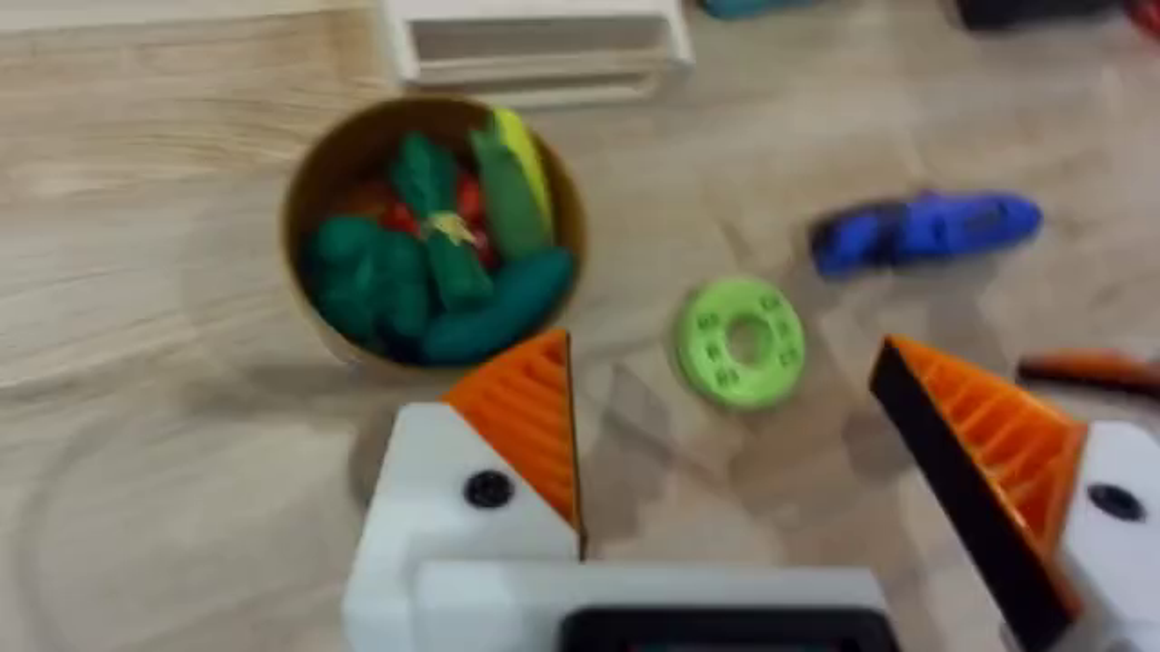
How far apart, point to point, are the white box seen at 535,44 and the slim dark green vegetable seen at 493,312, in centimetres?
Around 18.6cm, point to point.

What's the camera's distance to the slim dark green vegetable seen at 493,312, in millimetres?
Looks like 314mm.

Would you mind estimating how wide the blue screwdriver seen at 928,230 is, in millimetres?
Just about 50mm.

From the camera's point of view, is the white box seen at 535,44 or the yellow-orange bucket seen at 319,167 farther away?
the white box

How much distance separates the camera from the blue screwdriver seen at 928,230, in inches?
Depth: 18.7in.

